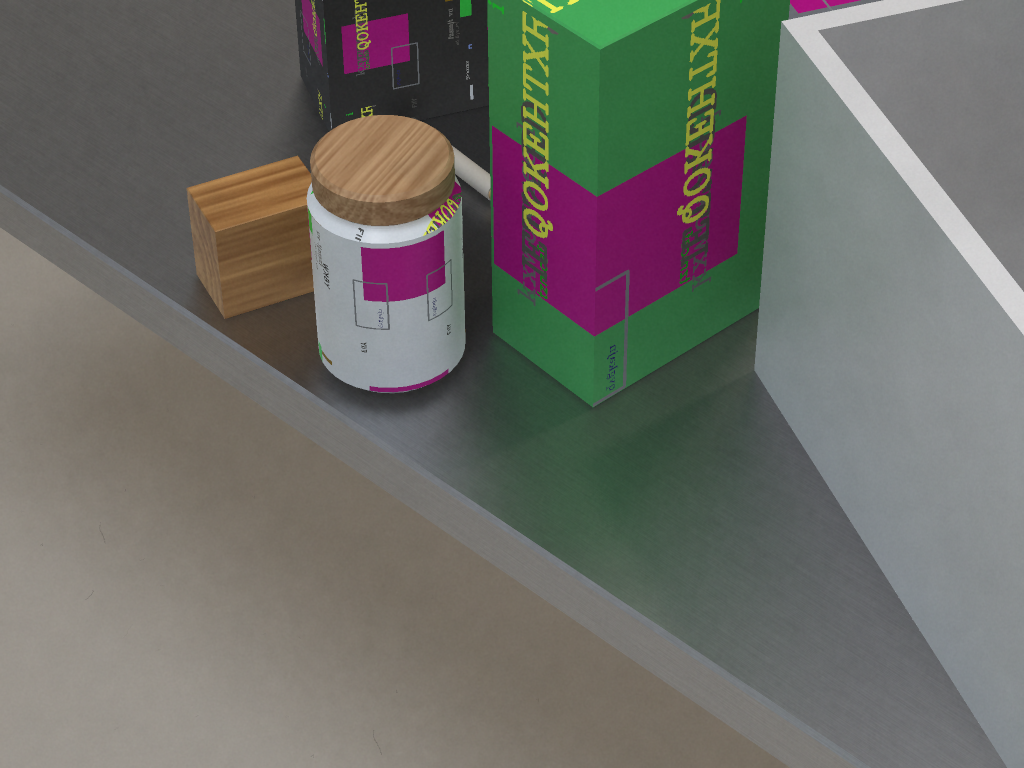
**Distance of the spot at pixel (401, 221) from the lens in centimeters?**
Its depth is about 94.1 centimeters.

**Need depth of the spot at pixel (877, 204) from the camera. [centimeters]**
85.3 centimeters from the camera.

**How far from the camera would you say the block seen at (253, 236) is in centimeters?**
I'd say 101.8 centimeters.

**depth from camera for the spot at pixel (281, 37)
[centimeters]**
119.6 centimeters, roughly.

**What distance is there between the spot at pixel (401, 221) and the jar seen at (387, 253) in centimeters?**
1.4 centimeters

**Kindly provide the distance between the spot at pixel (281, 37) and the block seen at (253, 236). [centimeters]**
That's roughly 20.8 centimeters.

**Determine the distance from the spot at pixel (887, 418) to the spot at pixel (888, 43). [centimeters]**
Estimated: 14.0 centimeters.

**What depth would a depth sensor at the camera report for the jar seen at (387, 253) in centimeters?**
It's about 94.7 centimeters away.

